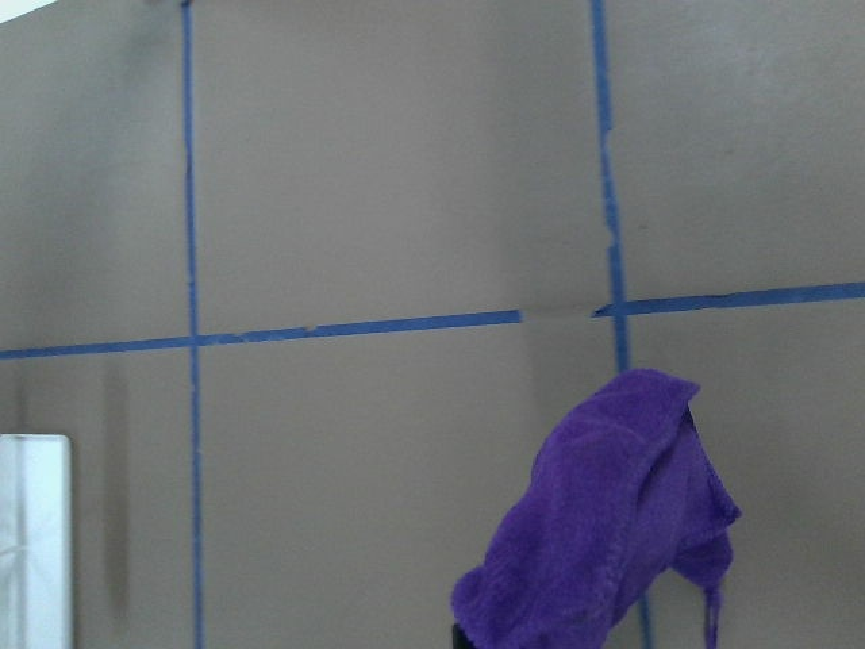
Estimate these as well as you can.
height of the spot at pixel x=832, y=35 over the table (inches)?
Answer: Its height is 0.0 inches.
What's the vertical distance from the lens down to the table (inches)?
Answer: The camera is at 18.1 inches.
